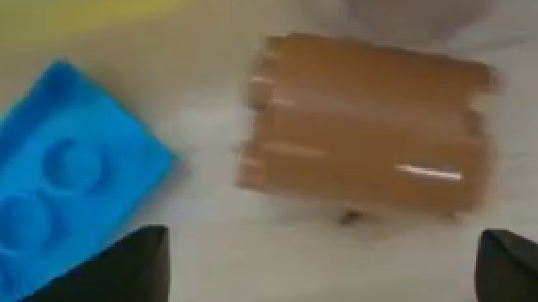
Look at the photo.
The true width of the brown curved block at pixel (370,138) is 0.040 m.
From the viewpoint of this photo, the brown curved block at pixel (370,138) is 0.116 m away.
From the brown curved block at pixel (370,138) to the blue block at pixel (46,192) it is 0.066 m.
